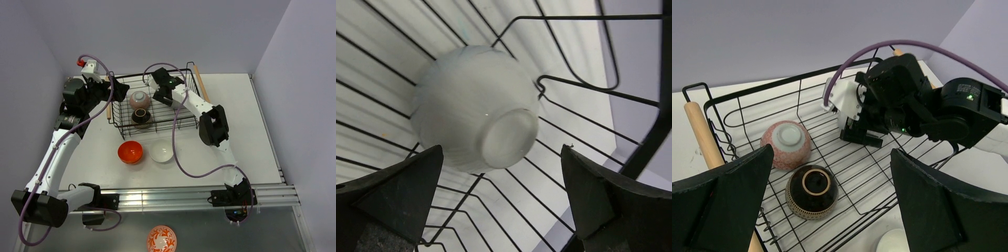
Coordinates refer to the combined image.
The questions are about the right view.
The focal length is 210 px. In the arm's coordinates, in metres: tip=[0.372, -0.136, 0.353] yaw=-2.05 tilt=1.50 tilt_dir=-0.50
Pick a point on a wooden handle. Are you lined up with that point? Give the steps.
Wooden handle: pixel (702, 137)
Where the gripper would land if lowered straight down: (792, 227)
Offset right in the picture ≈ -0.143 m
Offset up in the picture ≈ 0.070 m
Picture right, in the arm's axes = (cos(yaw), sin(yaw)) = (cos(-2.05), sin(-2.05)) = (-0.461, -0.887)
Picture up, in the arm's axes = (-sin(yaw), cos(yaw)) = (0.887, -0.461)
Move = offset right × picture right + offset up × picture up = -0.143 × (-0.461, -0.887) + 0.070 × (0.887, -0.461) = (0.128, 0.095) m
Target = tip + move = (0.372, -0.136) + (0.128, 0.095) = (0.500, -0.041) m
Length of the move = √(0.128² + 0.095²) = 0.159 m
Lined up (within 0.02 m)? 0.159 ≥ 0.02, so no
